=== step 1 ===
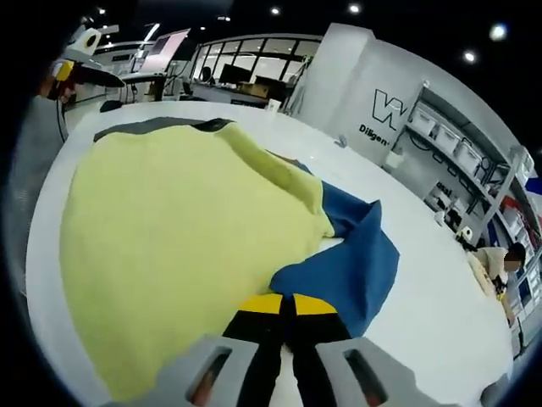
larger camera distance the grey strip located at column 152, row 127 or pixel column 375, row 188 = Pixel column 375, row 188.
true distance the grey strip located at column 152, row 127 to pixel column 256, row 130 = 28.8 cm.
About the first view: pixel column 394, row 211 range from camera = 38.8 cm.
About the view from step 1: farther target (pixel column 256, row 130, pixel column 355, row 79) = Pixel column 355, row 79.
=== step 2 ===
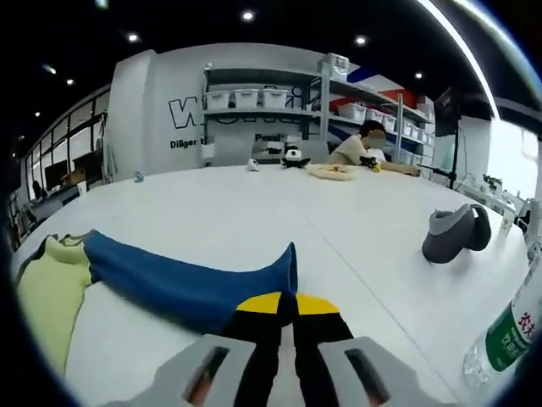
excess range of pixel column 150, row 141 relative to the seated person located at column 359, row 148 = 73.1 cm.
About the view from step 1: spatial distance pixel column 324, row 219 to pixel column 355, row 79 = 282.9 cm.
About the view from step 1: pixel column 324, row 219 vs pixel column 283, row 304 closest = Pixel column 283, row 304.
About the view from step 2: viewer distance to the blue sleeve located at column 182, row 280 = 16.1 cm.
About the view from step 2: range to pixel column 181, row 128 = 211.5 cm.
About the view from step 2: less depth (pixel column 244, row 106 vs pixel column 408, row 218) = Pixel column 408, row 218.
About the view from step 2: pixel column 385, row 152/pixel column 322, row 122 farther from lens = Pixel column 385, row 152.
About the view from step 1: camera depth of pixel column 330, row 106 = 218.7 cm.
